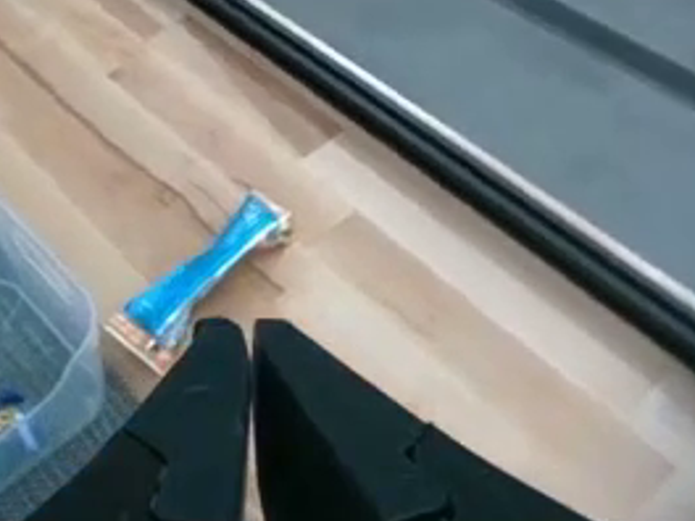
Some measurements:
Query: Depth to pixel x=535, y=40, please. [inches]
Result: The camera is 76.0 in from pixel x=535, y=40.
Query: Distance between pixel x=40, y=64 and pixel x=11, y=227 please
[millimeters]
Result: Roughly 222 mm.
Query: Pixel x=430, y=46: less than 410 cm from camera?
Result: Yes.
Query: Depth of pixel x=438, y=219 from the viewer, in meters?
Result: About 0.554 m from the camera.
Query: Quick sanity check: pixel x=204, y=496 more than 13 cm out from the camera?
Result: No.
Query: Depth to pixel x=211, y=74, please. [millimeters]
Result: It's about 620 mm away.
